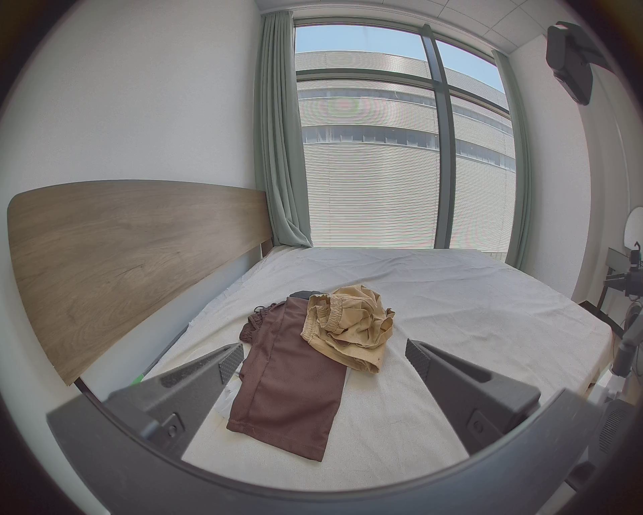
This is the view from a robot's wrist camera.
sensor-to-spot at pixel (397, 342) distance:
0.44 metres
measured depth of the spot at pixel (399, 167):
1.37 metres
viewer distance to the spot at pixel (354, 248):
1.43 metres
the spot at pixel (373, 369)/the spot at pixel (377, 139) closer to camera:
the spot at pixel (373, 369)
the spot at pixel (386, 176) depth estimate:
1.39 metres
